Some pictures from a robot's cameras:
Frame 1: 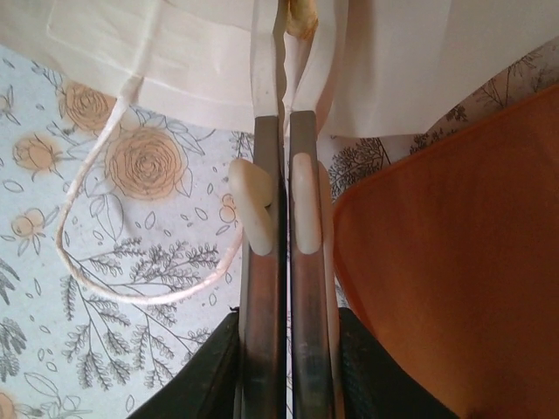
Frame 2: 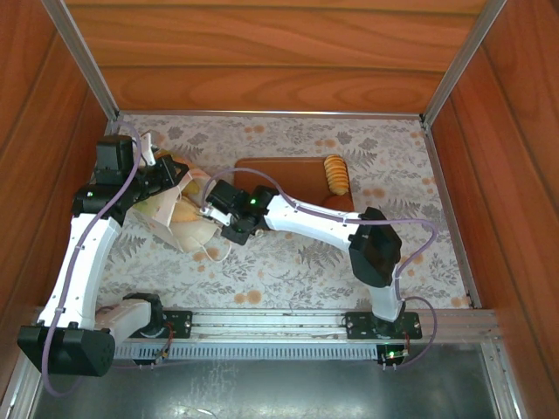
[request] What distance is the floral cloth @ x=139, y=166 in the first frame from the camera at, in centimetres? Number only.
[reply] 18
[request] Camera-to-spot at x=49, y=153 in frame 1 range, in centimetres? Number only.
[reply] 18
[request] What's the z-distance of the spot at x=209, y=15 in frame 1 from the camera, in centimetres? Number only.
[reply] 17
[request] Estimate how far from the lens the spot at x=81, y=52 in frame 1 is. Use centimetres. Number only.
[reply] 17
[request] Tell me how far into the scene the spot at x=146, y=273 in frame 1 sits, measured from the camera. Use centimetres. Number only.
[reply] 19
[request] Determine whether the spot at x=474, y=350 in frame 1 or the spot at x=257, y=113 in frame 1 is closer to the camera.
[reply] spot at x=257, y=113 in frame 1
